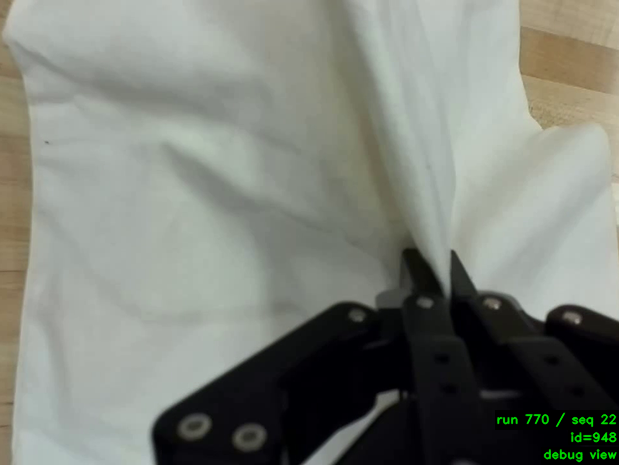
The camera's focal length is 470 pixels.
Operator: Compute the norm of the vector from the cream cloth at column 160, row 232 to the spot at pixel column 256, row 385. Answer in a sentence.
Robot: My estimate is 17.2 cm.
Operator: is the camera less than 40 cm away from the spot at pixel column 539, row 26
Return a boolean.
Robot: true
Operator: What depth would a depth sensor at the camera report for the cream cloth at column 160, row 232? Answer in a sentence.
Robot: I'd say 25.0 cm.
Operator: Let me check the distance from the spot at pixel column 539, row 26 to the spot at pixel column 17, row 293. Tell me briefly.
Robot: About 32.4 cm.
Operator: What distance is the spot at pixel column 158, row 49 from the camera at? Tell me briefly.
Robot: 22.0 cm, roughly.
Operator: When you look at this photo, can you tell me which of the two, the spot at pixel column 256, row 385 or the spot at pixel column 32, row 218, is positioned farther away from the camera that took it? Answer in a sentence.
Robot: The spot at pixel column 32, row 218 is deeper.
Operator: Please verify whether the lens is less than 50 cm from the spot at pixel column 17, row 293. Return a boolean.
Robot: true
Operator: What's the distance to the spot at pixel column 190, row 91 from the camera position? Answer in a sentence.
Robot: The depth is 22.5 cm.
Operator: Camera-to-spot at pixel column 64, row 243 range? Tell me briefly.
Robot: Roughly 24.9 cm from the viewpoint.
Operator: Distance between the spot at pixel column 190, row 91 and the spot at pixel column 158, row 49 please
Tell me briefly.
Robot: approx 2.2 cm
